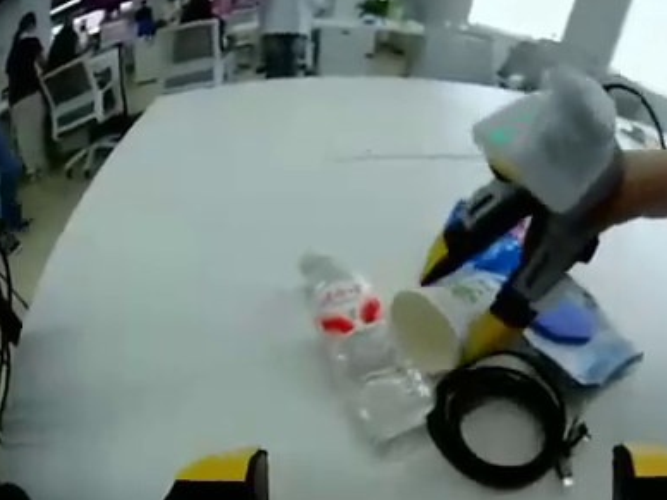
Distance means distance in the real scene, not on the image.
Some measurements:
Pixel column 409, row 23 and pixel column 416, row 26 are 19 cm apart.
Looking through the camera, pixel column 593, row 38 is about 200 cm away.
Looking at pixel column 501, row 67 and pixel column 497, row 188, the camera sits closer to pixel column 497, row 188.
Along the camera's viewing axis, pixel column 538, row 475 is 20 cm out.
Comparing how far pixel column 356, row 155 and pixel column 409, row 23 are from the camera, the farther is pixel column 409, row 23.
